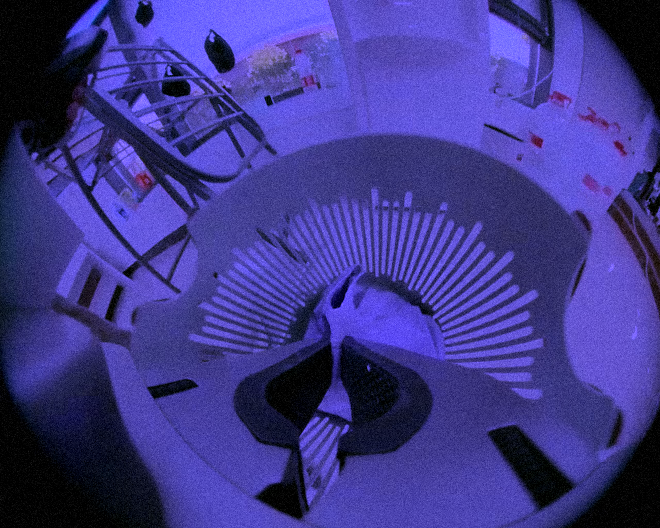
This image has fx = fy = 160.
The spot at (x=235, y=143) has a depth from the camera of 46.0 centimeters.
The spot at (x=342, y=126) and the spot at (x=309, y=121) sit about 12.9 centimeters from each other.
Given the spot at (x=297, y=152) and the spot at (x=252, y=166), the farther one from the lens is the spot at (x=252, y=166).
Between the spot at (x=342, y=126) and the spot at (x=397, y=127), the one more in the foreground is the spot at (x=397, y=127).
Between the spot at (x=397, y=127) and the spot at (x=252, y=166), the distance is 60.0 centimeters.
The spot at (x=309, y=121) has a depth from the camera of 46.4 centimeters.
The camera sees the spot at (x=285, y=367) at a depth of 6.1 centimeters.
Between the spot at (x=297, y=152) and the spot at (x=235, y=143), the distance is 60.9 centimeters.
